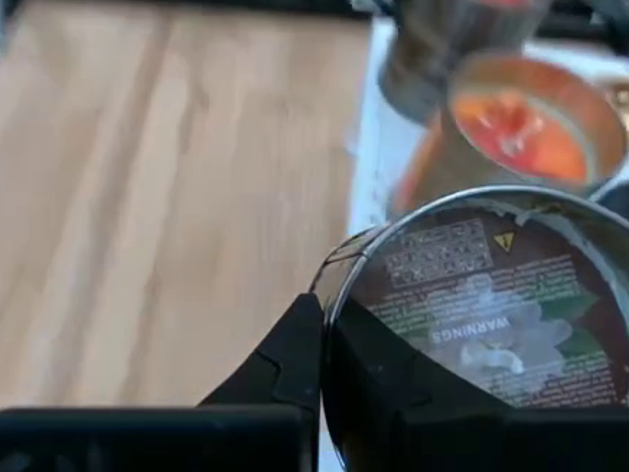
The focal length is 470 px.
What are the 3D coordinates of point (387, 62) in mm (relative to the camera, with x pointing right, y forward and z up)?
(48, 313, 115)

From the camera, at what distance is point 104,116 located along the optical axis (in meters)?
0.459

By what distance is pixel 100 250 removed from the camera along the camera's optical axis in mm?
385

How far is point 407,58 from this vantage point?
28.9 centimetres

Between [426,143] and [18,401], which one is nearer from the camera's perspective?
[426,143]

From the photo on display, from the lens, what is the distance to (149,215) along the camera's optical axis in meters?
0.408

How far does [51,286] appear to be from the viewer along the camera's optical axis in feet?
1.191

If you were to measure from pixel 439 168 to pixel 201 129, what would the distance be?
31.6 centimetres

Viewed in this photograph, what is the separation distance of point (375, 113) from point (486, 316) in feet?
0.715

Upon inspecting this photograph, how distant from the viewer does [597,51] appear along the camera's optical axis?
0.593m

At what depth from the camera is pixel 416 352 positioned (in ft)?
0.247

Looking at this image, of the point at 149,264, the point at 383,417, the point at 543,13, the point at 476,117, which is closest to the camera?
the point at 383,417

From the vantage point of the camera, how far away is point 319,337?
8.1 centimetres

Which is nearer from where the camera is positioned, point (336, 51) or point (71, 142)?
point (71, 142)

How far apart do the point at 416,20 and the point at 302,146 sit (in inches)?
8.38

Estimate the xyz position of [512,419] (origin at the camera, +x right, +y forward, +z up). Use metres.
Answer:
(0.015, 0.036, -0.014)

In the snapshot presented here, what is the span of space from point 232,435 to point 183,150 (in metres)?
0.444

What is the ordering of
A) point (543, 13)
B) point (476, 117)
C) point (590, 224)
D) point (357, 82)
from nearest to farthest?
point (590, 224) → point (476, 117) → point (543, 13) → point (357, 82)

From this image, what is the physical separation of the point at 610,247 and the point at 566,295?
0.055 ft

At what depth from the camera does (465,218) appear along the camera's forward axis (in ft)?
0.397

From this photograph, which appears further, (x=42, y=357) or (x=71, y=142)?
(x=71, y=142)

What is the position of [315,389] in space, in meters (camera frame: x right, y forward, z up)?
(0.000, 0.063, -0.021)

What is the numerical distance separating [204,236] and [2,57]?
33.0 cm
